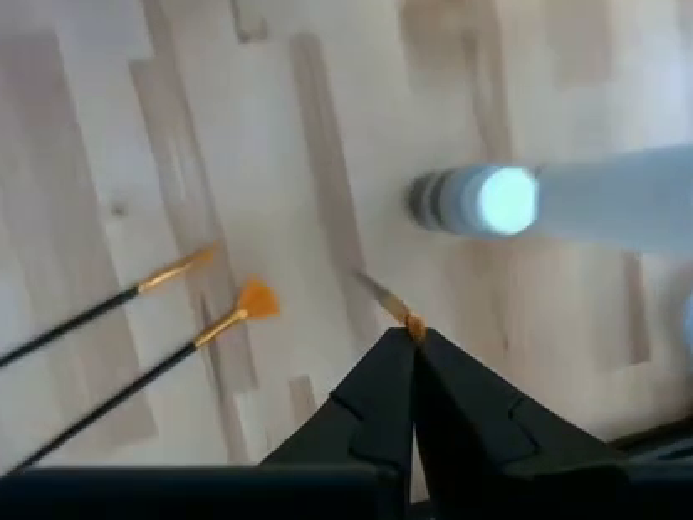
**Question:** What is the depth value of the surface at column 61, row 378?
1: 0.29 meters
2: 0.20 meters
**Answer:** 1: 0.29 meters

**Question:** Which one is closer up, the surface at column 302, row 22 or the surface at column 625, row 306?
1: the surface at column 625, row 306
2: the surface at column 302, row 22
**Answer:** 2: the surface at column 302, row 22

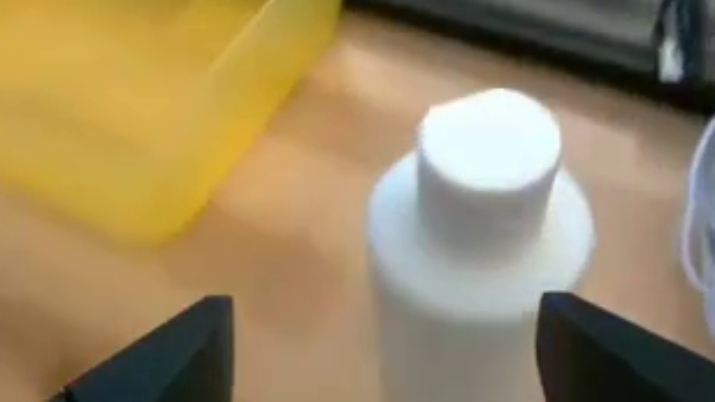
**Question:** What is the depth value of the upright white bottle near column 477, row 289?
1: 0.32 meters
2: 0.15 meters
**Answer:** 2: 0.15 meters

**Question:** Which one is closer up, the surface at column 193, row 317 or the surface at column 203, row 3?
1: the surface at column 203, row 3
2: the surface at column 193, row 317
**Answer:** 2: the surface at column 193, row 317

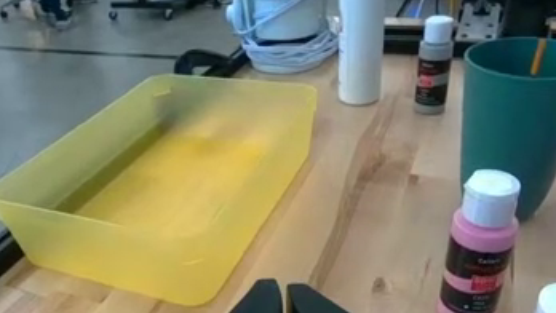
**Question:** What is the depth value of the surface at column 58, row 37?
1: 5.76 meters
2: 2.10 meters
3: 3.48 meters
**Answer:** 3: 3.48 meters

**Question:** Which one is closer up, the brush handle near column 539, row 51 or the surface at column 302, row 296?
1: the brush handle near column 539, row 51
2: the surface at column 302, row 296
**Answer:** 2: the surface at column 302, row 296

